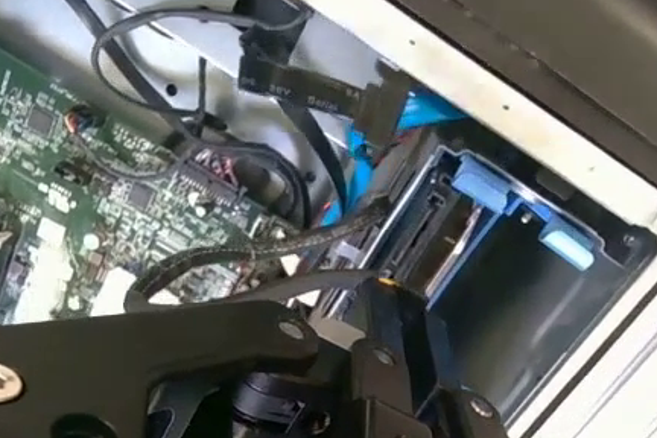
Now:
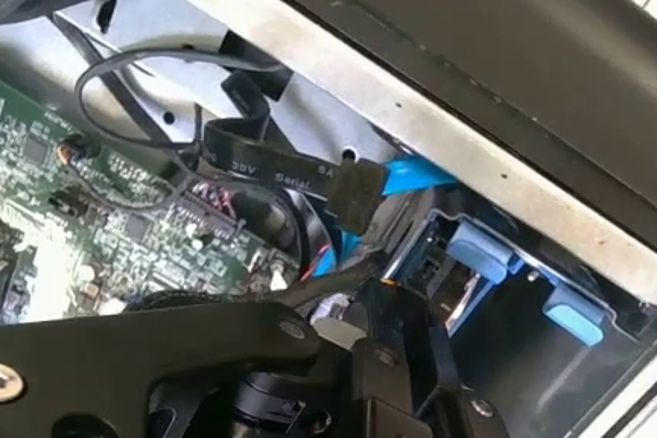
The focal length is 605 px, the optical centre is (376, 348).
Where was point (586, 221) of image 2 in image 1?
[578, 148]
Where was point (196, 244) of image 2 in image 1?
[199, 211]
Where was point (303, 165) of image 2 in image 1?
[332, 88]
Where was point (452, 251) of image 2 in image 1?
[456, 184]
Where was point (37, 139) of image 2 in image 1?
[42, 110]
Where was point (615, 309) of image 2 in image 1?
[603, 237]
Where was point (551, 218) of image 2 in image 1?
[547, 146]
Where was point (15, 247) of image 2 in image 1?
[19, 217]
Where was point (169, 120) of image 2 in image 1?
[172, 92]
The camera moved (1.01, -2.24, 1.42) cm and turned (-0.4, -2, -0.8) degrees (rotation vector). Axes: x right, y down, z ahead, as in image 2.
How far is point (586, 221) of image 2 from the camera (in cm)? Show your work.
In image 1: (578, 148)
Lens distortion: small
Without the rotation = (578, 148) rotated by (0.4, 2, 0.8) degrees = (605, 144)
Shift in y = 144 - 221 = -77 px
Pixels from centre = 144 - 348 = -204 px
Depth = (focal length * move down - pixels from centre * move ahead) / shift = (605 * (-2.24) - (-204) * 1.42) / (-77) = (-1355.2 - (-289.68)) / (-77) = -1065.52 / (-77) = 13.8 cm
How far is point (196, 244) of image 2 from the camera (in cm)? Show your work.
In image 1: (199, 211)
Lens distortion: small
Without the rotation = (199, 211) rotated by (0.4, 2, 0.8) degrees = (223, 206)
Shift in y = 206 - 244 = -38 px
Pixels from centre = 206 - 348 = -142 px
Depth = (focal length * move down - pixels from centre * move ahead) / shift = (605 * (-2.24) - (-142) * 1.42) / (-38) = (-1355.2 - (-201.64)) / (-38) = -1153.56 / (-38) = 30.4 cm
